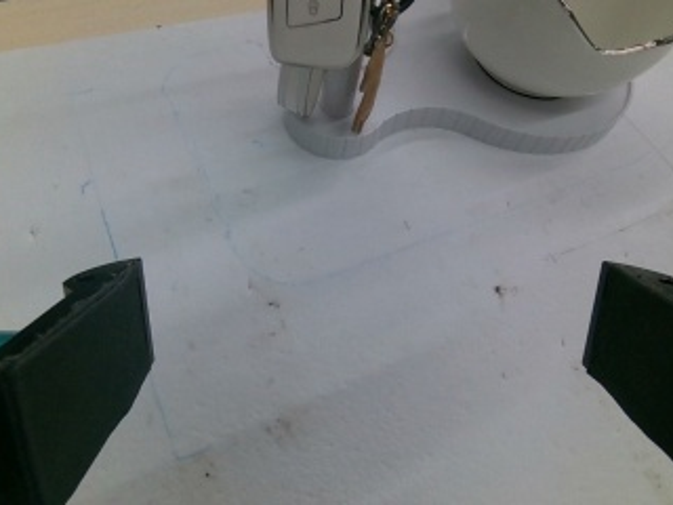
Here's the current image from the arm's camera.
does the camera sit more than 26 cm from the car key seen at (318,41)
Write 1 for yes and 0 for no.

0

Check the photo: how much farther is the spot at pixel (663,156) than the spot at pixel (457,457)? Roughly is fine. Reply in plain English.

Depth-wise, the spot at pixel (663,156) exceeds the spot at pixel (457,457) by 11 cm.

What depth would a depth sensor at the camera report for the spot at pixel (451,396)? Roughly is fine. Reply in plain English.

The spot at pixel (451,396) sits 21 cm from the camera.

